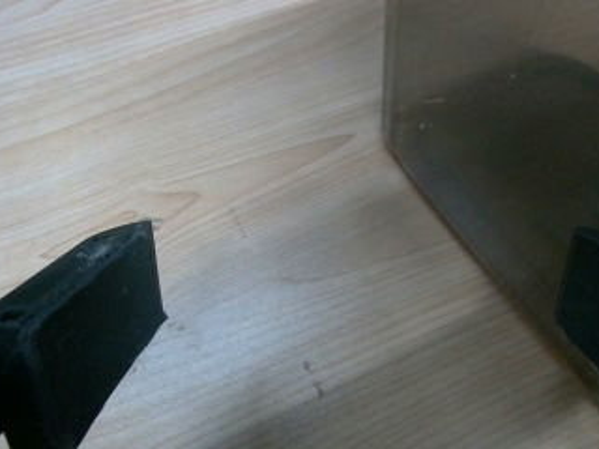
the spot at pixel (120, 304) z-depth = 7.4 cm
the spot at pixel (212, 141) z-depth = 18.3 cm
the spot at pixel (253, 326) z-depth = 13.9 cm
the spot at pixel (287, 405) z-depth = 12.6 cm
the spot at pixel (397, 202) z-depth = 16.2 cm
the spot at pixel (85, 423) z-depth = 6.6 cm
